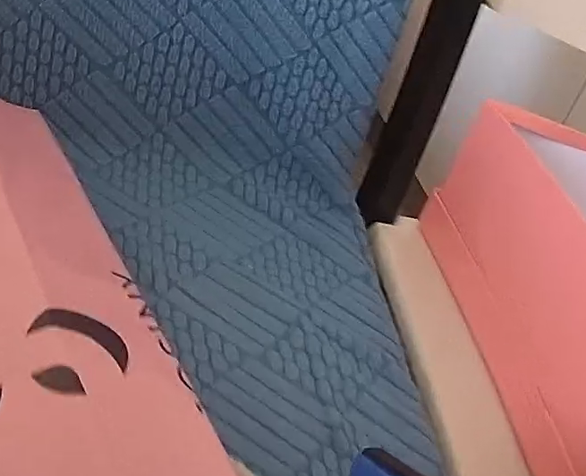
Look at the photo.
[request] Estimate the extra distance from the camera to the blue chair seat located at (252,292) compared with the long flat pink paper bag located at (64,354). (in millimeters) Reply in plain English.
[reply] With the long flat pink paper bag located at (64,354) set to zero depth, the blue chair seat located at (252,292) sits at 137 mm.
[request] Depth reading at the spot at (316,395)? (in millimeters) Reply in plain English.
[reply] By my estimate, the spot at (316,395) is 352 mm from the camera.
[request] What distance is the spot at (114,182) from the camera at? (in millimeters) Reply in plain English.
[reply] The camera is separated from the spot at (114,182) by 421 mm.
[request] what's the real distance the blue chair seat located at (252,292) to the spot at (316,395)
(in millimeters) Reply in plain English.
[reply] The direct distance between the blue chair seat located at (252,292) and the spot at (316,395) works out to 74 mm.
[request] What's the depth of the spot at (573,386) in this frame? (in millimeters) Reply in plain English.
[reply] The range from the camera to the spot at (573,386) is 354 mm.
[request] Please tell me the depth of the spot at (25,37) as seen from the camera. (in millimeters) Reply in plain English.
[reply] In this image, the depth of the spot at (25,37) is roughly 403 mm.
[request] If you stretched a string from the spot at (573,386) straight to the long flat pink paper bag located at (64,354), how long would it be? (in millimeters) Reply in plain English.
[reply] The straight-line distance between the spot at (573,386) and the long flat pink paper bag located at (64,354) is 278 mm.
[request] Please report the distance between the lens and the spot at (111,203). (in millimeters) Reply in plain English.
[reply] By my estimate, the spot at (111,203) is 403 mm from the camera.
